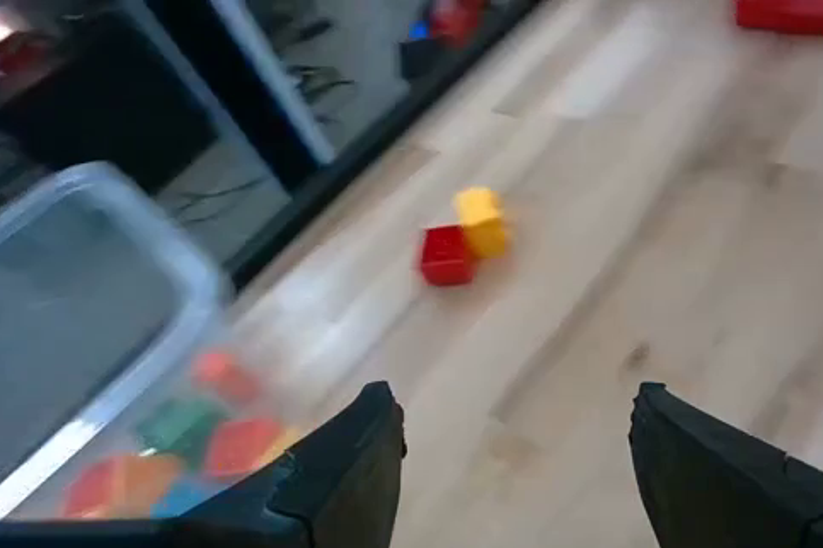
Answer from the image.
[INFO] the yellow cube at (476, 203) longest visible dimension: 1.8 inches
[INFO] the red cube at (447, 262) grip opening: 1.3 inches
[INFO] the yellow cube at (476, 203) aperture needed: 1.0 inches
